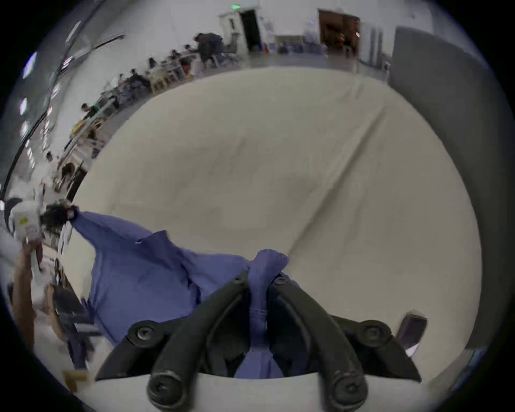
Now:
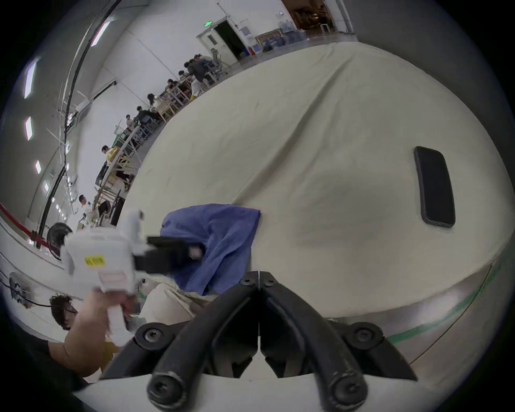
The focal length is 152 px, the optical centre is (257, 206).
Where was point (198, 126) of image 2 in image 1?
[167, 134]
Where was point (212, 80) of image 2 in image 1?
[215, 64]
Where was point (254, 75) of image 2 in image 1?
[257, 85]
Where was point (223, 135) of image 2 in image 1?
[187, 174]
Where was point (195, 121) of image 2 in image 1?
[168, 122]
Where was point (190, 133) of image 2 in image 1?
[155, 138]
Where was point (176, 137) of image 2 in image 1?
[142, 134]
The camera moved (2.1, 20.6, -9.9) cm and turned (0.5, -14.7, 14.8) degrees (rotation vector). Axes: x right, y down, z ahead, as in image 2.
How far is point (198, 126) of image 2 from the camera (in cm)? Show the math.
Match in image 1: (167, 134)
Lens distortion: too large to triangulate
Estimated depth ~ 66.4 cm
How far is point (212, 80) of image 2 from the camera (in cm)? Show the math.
Match in image 1: (215, 64)
Lens distortion: too large to triangulate
Estimated depth ~ 378.3 cm
